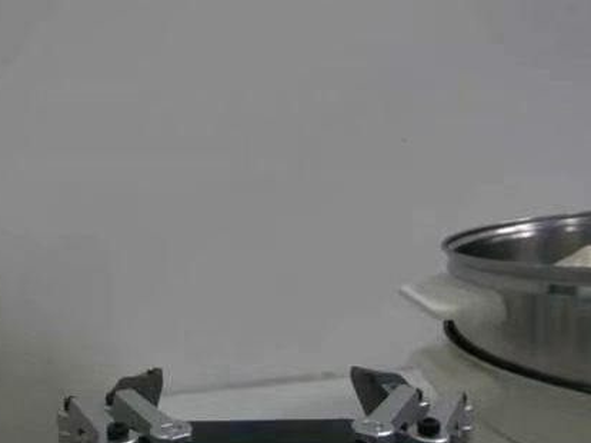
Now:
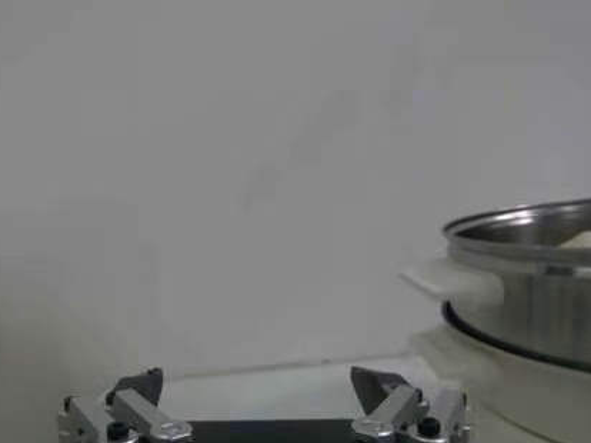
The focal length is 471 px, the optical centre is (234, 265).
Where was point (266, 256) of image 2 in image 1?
[267, 269]
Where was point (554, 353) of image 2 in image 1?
[557, 374]
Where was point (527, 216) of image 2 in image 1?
[529, 229]
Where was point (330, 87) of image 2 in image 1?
[329, 100]
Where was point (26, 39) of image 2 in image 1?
[26, 54]
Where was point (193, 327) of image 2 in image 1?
[194, 341]
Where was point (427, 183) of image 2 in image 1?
[428, 195]
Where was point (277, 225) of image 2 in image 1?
[278, 237]
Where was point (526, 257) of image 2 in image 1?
[526, 276]
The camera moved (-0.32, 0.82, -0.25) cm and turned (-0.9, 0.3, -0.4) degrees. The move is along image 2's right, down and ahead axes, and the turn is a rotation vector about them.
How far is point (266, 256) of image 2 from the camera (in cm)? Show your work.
Same point in image 1: (267, 269)
Lens distortion: small
Corrected for the turn = (267, 269) rotated by (0.9, -0.3, 0.4) degrees = (265, 262)
Disparity in y = 262 - 256 = 6 px, too small to triangulate
Depth by eye ~ 67.8 cm
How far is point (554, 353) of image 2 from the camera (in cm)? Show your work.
Same point in image 1: (557, 374)
Lens distortion: small
Corrected for the turn = (557, 374) rotated by (0.9, -0.3, 0.4) degrees = (552, 368)
Disparity in y = 368 - 353 = 15 px
Pixels from centre = 368 - 265 = 103 px
Depth = (focal length * move down - pixels from centre * move ahead) / disparity = (471 * 0.82 - 103 * (-0.25)) / 15 = (386.22 - (-25.75)) / 15 = 411.97 / 15 = 27.5 cm
